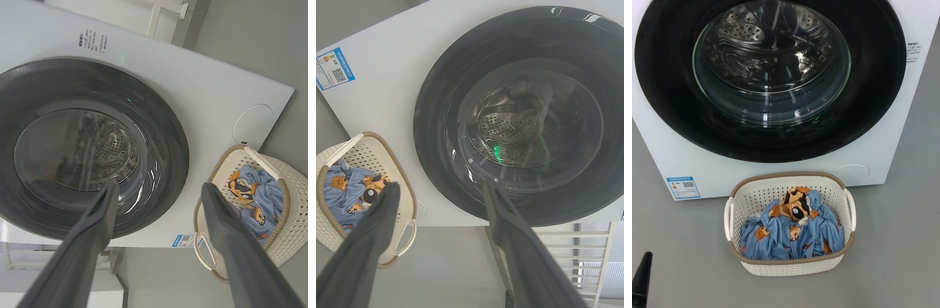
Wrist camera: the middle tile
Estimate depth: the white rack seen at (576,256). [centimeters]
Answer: 203.8 centimeters.
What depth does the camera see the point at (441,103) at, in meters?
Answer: I'd estimate 0.414 meters.
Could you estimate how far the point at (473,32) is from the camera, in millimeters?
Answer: The depth is 340 millimeters.
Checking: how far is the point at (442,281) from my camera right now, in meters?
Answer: Estimated at 0.972 meters.
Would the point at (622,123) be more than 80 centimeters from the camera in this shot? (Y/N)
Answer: N
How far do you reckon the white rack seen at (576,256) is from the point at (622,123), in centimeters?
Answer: Around 203.1 centimeters.
